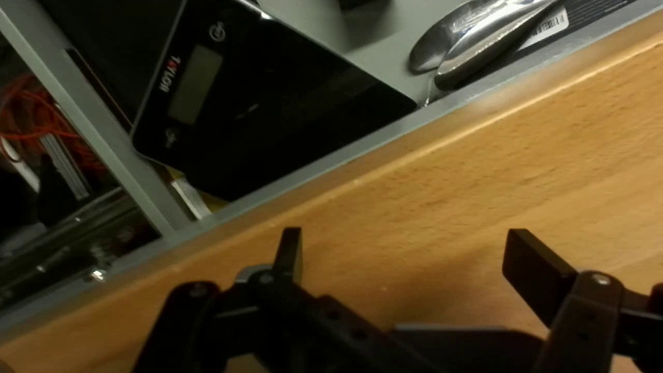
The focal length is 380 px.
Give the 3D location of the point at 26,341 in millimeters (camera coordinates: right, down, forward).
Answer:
(-198, 99, 246)

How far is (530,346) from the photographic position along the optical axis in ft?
0.296

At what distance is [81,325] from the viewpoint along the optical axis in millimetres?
239

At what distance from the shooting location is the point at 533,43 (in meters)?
0.280

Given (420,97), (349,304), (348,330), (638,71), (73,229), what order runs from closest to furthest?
(348,330), (638,71), (349,304), (420,97), (73,229)

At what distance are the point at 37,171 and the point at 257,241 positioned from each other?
138.7cm

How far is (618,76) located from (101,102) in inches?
13.52

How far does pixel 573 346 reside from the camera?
0.080m

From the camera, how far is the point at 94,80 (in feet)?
0.992

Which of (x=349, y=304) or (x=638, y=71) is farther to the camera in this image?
(x=349, y=304)

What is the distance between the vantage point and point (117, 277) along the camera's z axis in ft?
0.830

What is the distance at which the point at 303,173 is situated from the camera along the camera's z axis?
0.260 m

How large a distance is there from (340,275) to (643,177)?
0.543ft

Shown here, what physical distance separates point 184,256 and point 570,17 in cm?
31.4

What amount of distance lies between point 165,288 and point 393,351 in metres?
0.190

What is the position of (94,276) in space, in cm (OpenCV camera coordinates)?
(-17.8, 6.6, 28.3)

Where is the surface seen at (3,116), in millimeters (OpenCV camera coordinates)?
(-1013, -220, 1170)

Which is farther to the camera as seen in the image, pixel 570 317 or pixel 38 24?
pixel 38 24

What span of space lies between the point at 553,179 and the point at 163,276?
0.223m

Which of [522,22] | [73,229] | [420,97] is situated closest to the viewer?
[522,22]

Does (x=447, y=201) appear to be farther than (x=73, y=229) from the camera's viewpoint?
No

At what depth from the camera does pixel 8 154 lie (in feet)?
3.900

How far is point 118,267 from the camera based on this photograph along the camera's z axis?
0.275m
